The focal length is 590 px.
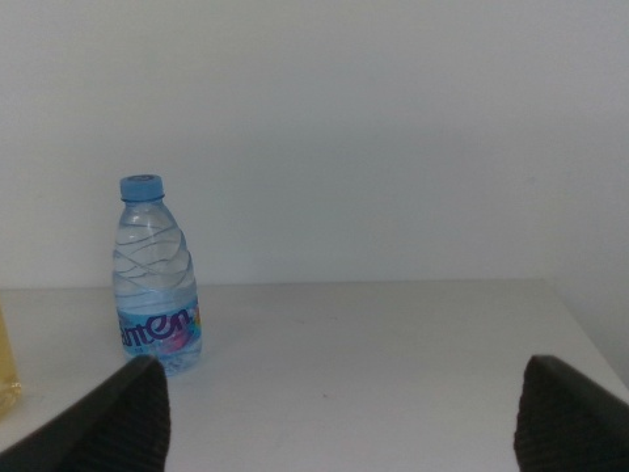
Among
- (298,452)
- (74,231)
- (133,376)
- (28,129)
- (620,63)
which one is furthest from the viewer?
(74,231)

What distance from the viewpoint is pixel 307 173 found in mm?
622

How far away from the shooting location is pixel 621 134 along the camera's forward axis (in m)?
0.593

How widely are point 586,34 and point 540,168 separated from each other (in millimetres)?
132

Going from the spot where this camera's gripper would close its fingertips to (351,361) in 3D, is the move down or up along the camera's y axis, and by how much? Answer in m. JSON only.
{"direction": "down", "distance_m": 0.075}

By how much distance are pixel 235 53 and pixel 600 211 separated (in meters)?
0.409

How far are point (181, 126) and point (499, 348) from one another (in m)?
0.376

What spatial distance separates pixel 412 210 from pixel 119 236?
30.7 centimetres

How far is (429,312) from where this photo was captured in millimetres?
589

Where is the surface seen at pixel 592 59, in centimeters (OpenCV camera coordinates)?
(26.6, -16.8, 56.9)

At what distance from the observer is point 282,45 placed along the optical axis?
57.7 centimetres

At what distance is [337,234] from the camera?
2.118ft

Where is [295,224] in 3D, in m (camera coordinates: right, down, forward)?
(-0.021, -0.012, 0.644)

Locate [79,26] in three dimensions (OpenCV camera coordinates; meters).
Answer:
(-0.229, -0.203, 0.580)

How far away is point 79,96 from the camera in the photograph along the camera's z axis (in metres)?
0.604

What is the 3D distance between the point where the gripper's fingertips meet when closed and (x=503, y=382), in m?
0.383

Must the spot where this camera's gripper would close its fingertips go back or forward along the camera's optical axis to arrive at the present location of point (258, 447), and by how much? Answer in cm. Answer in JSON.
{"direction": "forward", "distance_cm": 28.3}

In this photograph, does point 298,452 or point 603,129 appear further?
point 603,129

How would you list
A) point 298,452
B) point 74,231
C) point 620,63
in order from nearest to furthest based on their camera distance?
point 298,452 → point 620,63 → point 74,231

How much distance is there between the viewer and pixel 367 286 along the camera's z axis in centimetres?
65.3

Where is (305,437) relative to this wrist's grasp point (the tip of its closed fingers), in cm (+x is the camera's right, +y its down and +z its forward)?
(-1.2, 10.7, 29.2)

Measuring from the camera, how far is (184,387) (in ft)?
1.556

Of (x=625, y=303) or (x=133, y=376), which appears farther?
(x=625, y=303)

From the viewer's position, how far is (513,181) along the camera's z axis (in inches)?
24.25

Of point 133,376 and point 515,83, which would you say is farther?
point 515,83

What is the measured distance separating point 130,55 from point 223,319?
0.276 m

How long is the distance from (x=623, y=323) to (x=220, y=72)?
1.688 feet
